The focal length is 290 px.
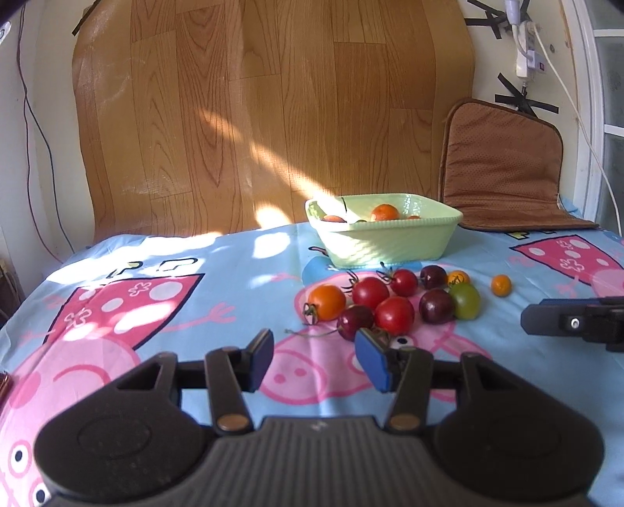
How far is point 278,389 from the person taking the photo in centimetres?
16.7

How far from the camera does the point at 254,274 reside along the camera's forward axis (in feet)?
1.018

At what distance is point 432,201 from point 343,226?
173 millimetres

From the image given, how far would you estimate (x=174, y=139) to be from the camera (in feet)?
1.396

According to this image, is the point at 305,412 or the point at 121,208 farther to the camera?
the point at 121,208

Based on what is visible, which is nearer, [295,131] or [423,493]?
[423,493]

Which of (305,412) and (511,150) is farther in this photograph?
(511,150)

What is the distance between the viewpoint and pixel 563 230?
0.389m

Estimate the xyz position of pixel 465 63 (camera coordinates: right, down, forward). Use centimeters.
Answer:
(26.7, -37.3, 38.1)

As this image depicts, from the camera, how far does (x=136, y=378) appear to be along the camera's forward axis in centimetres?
7.2

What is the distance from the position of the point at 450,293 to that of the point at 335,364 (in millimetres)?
109

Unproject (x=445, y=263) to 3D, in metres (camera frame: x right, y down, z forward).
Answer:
(0.140, -0.006, 0.299)

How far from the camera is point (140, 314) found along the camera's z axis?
0.244 m

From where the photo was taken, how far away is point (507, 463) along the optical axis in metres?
0.040

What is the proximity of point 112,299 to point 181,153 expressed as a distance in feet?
0.948

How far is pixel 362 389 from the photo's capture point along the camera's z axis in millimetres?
163

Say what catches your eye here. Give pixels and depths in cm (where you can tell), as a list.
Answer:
- dark purple stemmed fruit [355,321]
- glossy red round fruit [395,315]: 19.7 cm
- pale green ribbed square bowl [383,238]: 28.3 cm
- big orange tomato-like fruit [327,301]: 22.2 cm
- light blue cartoon-pig cloth [234,280]: 30.1 cm
- orange round fruit [385,212]

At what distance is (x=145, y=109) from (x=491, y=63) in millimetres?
676
